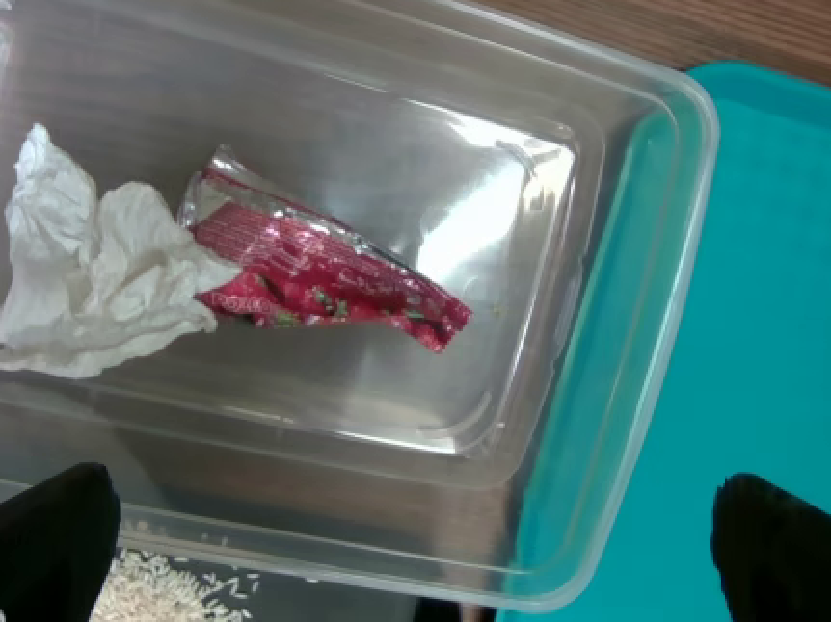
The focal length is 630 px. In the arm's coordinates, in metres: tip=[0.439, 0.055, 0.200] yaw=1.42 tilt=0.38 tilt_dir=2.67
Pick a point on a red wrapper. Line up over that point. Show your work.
Red wrapper: pixel (321, 278)
Where the gripper would land: (364, 319)
Error right in the image ≈ -0.018 m
Error up in the image ≈ 0.018 m
Image right, in the arm's axes = (cos(yaw), sin(yaw)) = (cos(1.42), sin(1.42)) = (0.150, 0.989)
Image up, in the arm's axes = (-sin(yaw), cos(yaw)) = (-0.989, 0.150)
Move = error right × image right + error up × image up = -0.018 × (0.150, 0.989) + 0.018 × (-0.989, 0.150) = (-0.021, -0.015) m
Goal = tip + move = (0.439, 0.055) + (-0.021, -0.015) = (0.418, 0.040) m
Length of the move = √((-0.021)² + (-0.015)²) = 0.026 m
Lined up before the move (within 0.02 m)? 0.026 ≥ 0.02, so no
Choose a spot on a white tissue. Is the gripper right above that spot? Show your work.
White tissue: pixel (114, 268)
Where the gripper would land: (364, 319)
Error right in the image ≈ -0.096 m
Error up in the image ≈ 0.023 m
Image right, in the arm's axes = (cos(yaw), sin(yaw)) = (cos(1.42), sin(1.42)) = (0.150, 0.989)
Image up, in the arm's axes = (-sin(yaw), cos(yaw)) = (-0.989, 0.150)
Move = error right × image right + error up × image up = -0.096 × (0.150, 0.989) + 0.023 × (-0.989, 0.150) = (-0.037, -0.091) m
Goal = tip + move = (0.439, 0.055) + (-0.037, -0.091) = (0.402, -0.036) m
Length of the move = √((-0.037)² + (-0.091)²) = 0.098 m
Lined up (within 0.02 m)? 0.098 ≥ 0.02, so no
